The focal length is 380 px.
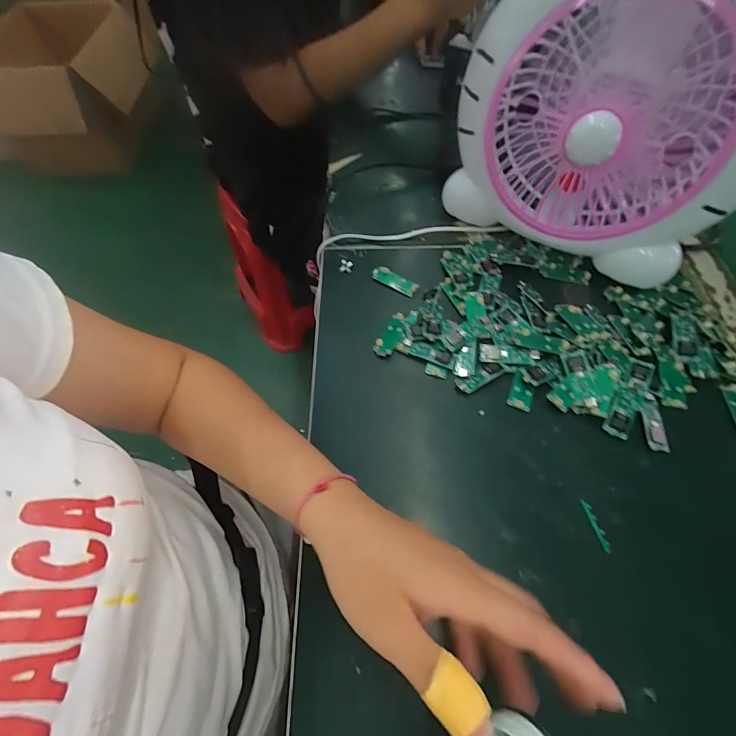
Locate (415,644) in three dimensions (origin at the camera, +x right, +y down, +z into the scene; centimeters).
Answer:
(2.0, 11.9, 16.1)

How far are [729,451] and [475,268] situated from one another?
0.885ft

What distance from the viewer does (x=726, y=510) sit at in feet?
0.940

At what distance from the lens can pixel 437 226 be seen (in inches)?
17.02

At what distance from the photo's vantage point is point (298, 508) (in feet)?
0.726

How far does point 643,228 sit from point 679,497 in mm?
227

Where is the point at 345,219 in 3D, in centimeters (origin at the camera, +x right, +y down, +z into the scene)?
(-2.8, -18.2, 46.1)

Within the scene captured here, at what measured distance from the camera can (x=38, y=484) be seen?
0.152m

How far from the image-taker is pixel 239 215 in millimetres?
909

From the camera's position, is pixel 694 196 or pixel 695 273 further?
pixel 695 273

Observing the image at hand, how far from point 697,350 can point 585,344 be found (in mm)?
96

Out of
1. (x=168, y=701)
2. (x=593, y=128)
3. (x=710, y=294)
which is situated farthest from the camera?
(x=710, y=294)

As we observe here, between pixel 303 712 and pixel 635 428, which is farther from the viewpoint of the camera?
pixel 303 712

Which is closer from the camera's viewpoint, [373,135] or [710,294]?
[710,294]

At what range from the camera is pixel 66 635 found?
14.2cm

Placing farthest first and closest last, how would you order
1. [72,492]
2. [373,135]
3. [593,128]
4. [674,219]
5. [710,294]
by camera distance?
[373,135], [710,294], [674,219], [593,128], [72,492]

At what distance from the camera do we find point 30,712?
12.8 cm

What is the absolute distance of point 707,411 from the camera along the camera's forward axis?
0.324 meters

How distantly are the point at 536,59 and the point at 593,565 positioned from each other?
0.448m

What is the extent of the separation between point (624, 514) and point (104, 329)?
15.99 inches

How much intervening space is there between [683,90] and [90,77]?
2.078 meters

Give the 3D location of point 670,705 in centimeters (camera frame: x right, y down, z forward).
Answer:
(21.3, 23.8, 26.4)

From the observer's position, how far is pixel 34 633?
0.443 feet
